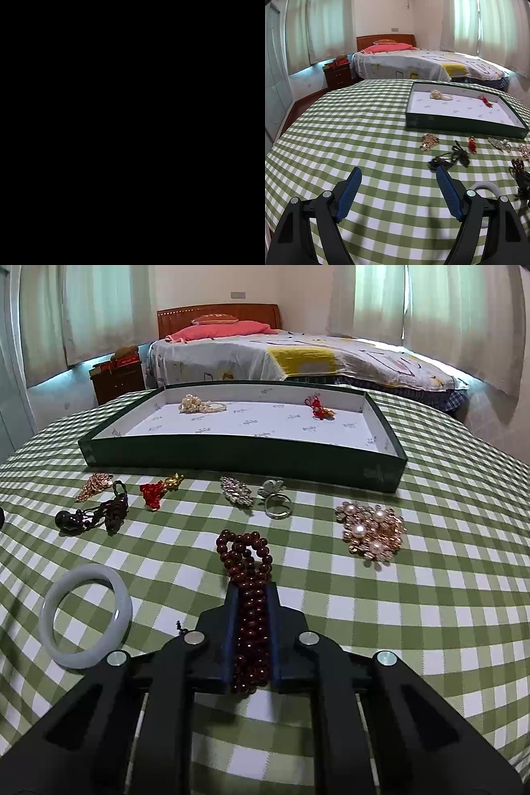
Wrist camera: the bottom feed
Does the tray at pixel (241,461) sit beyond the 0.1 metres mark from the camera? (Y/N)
Y
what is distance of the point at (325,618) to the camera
around 0.123 metres
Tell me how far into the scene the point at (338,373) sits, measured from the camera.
around 0.615 metres
